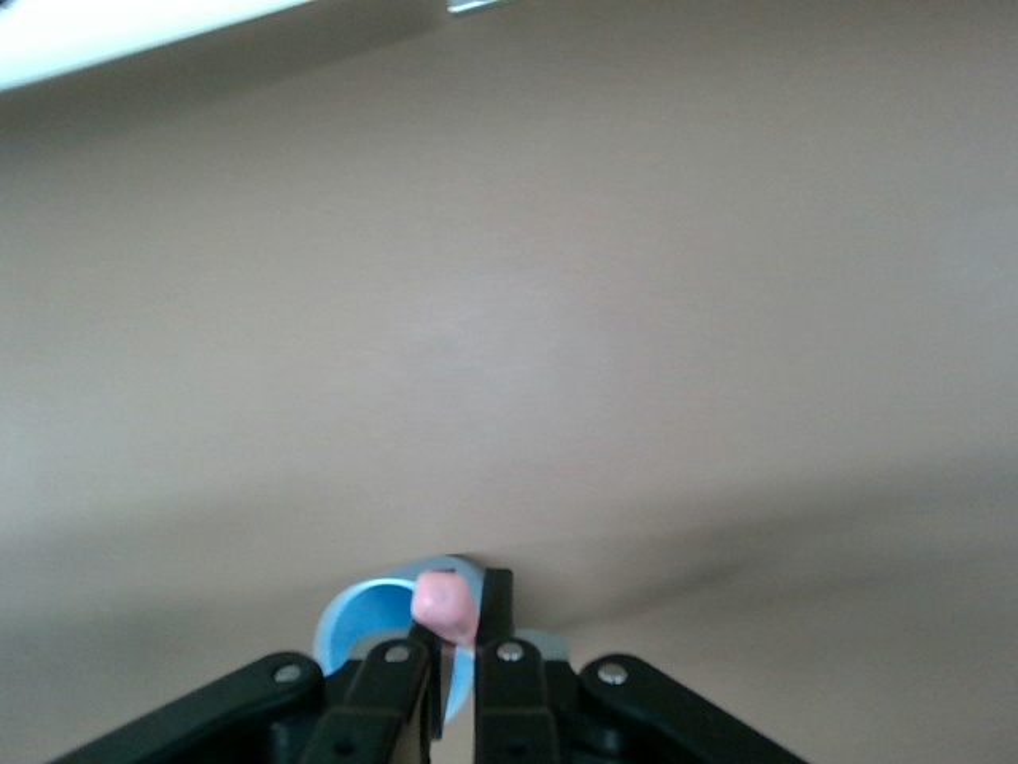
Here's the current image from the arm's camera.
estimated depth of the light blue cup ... 34 centimeters
